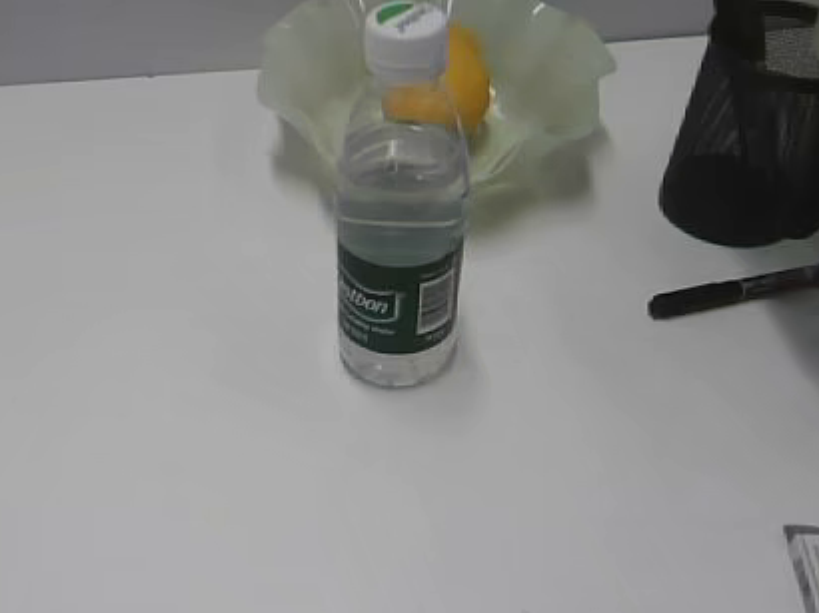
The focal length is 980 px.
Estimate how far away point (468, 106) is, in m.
0.590
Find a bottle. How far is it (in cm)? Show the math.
Position in the image: (404, 156)
Edges: (339, 190), (466, 198)
Apparent size = sqrt((466 - 339)^2 + (198 - 190)^2) = 127 px
Physical size ≈ 5.3 cm
Depth = focal length * physical size / apparent size = 980 * 5.3 / 127 = 40.9 cm
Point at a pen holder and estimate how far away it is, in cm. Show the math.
Position in the image: (778, 146)
Edges: (707, 53), (808, 234)
Apparent size = sqrt((808 - 707)^2 + (234 - 53)^2) = 207 px
Physical size ≈ 11.5 cm
Depth = focal length * physical size / apparent size = 980 * 11.5 / 207 = 54.4 cm
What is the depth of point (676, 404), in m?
0.467
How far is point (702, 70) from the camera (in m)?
0.513
